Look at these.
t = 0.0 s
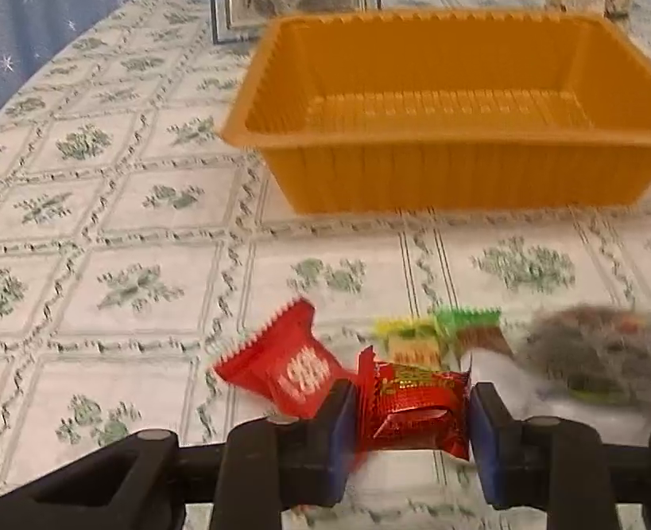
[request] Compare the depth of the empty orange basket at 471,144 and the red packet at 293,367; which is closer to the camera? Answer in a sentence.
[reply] Depth-wise, of the empty orange basket at 471,144 and the red packet at 293,367, the nearer is the red packet.
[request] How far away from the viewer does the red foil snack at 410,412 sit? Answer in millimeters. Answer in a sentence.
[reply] By my estimate, the red foil snack at 410,412 is 132 mm from the camera.
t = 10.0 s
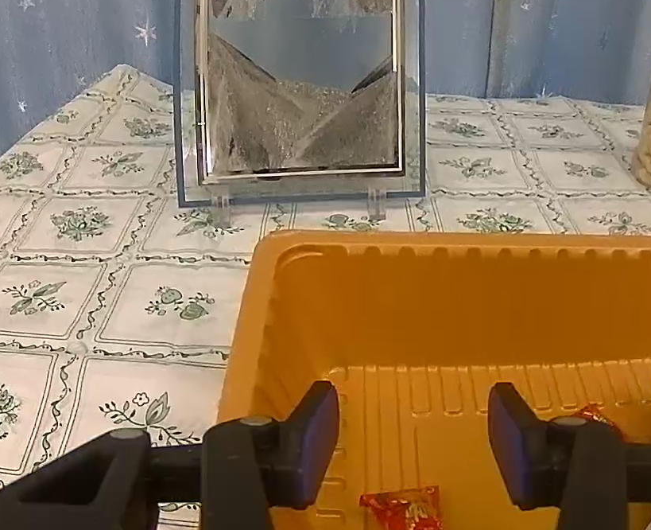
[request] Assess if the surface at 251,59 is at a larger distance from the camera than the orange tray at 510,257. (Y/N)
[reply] Y
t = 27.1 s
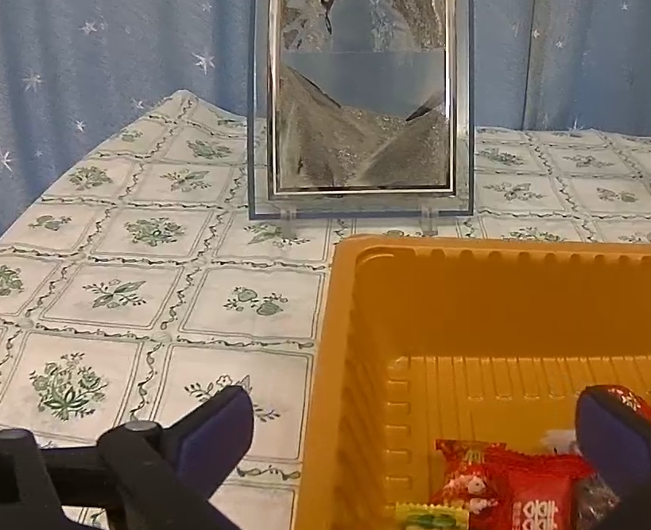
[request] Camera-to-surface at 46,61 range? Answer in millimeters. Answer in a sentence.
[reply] The surface at 46,61 lies at roughly 713 mm from the camera.
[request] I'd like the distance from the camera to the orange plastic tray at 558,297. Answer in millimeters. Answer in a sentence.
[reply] The orange plastic tray at 558,297 appears at a camera distance of 312 mm.
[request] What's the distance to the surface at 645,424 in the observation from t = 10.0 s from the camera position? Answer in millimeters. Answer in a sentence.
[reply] From where the picture was taken, the surface at 645,424 in the observation from t = 10.0 s is about 255 mm away.
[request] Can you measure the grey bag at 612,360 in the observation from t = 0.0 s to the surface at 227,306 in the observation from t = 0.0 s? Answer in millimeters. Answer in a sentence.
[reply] Measured in 3D, the distance from the grey bag at 612,360 in the observation from t = 0.0 s to the surface at 227,306 in the observation from t = 0.0 s is 181 mm.
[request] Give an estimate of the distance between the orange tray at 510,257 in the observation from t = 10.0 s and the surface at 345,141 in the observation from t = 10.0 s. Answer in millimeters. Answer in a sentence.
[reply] Measured in 3D, the distance from the orange tray at 510,257 in the observation from t = 10.0 s to the surface at 345,141 in the observation from t = 10.0 s is 174 mm.
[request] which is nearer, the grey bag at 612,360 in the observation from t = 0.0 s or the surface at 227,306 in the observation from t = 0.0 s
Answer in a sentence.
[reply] Depth-wise, of the grey bag at 612,360 in the observation from t = 0.0 s and the surface at 227,306 in the observation from t = 0.0 s, the nearer is the grey bag at 612,360 in the observation from t = 0.0 s.
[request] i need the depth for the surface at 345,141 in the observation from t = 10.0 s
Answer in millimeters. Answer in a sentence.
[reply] The estimated depth of the surface at 345,141 in the observation from t = 10.0 s from the camera is 404 mm.
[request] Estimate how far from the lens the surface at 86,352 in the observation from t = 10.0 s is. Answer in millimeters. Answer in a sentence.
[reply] Looking through the camera, the surface at 86,352 in the observation from t = 10.0 s is about 307 mm away.
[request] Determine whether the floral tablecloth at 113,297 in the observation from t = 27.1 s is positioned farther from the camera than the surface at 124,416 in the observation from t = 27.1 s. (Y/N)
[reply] Y
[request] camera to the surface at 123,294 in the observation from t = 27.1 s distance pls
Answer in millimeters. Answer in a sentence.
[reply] Seen from the camera, the surface at 123,294 in the observation from t = 27.1 s lies at a depth of 390 mm.
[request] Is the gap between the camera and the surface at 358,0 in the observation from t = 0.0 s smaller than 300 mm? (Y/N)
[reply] N
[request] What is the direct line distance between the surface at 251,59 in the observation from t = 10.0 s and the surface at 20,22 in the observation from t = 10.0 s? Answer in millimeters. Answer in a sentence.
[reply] The straight-line distance between the surface at 251,59 in the observation from t = 10.0 s and the surface at 20,22 in the observation from t = 10.0 s is 440 mm.
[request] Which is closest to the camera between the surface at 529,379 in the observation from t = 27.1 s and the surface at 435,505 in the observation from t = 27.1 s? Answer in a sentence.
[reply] Of the two, the surface at 529,379 in the observation from t = 27.1 s and the surface at 435,505 in the observation from t = 27.1 s, the one nearest the camera is the surface at 435,505 in the observation from t = 27.1 s.
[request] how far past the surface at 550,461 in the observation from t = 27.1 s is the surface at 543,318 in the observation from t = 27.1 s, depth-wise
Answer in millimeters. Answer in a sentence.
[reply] The depth of the surface at 543,318 in the observation from t = 27.1 s exceeds that of the surface at 550,461 in the observation from t = 27.1 s by 93 mm.
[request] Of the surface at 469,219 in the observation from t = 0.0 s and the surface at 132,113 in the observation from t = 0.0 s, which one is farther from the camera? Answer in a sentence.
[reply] Of the surface at 132,113 in the observation from t = 0.0 s and the surface at 469,219 in the observation from t = 0.0 s, the one farther from the camera is the surface at 132,113 in the observation from t = 0.0 s.
